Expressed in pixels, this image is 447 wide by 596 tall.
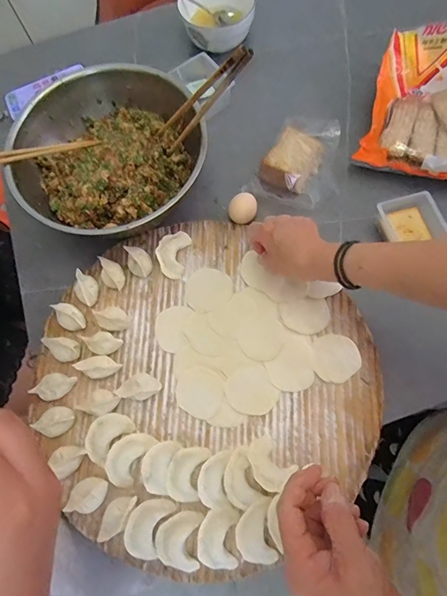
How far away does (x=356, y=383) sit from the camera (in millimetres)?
456

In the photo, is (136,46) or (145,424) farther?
(136,46)

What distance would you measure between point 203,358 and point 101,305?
15.9 cm

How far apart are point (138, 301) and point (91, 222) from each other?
131 millimetres

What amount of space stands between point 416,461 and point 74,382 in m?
0.512

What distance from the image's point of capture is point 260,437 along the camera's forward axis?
0.446 meters

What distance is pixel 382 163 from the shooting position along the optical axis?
54.0 cm

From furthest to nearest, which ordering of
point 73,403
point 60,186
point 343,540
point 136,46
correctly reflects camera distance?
1. point 136,46
2. point 60,186
3. point 73,403
4. point 343,540

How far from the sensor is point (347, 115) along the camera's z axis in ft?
1.906

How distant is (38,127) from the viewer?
547 mm

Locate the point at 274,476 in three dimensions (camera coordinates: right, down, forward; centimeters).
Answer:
(5.8, 20.2, 42.0)

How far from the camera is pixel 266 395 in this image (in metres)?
0.455

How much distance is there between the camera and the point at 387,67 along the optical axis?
1.840 feet

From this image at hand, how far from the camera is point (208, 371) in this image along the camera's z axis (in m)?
0.466

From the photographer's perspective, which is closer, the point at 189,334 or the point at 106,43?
the point at 189,334

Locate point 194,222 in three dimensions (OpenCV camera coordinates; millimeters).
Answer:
(-42, -109, 540)

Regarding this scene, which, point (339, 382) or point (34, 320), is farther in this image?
point (34, 320)

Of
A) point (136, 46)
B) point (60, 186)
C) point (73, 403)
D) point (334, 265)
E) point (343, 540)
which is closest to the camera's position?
point (343, 540)

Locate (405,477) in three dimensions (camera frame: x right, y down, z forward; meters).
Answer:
(0.280, 0.275, 0.569)

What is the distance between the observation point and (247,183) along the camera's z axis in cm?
55.5

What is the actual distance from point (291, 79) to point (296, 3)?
184 millimetres

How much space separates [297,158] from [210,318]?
0.261m

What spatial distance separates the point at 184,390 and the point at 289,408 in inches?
5.18
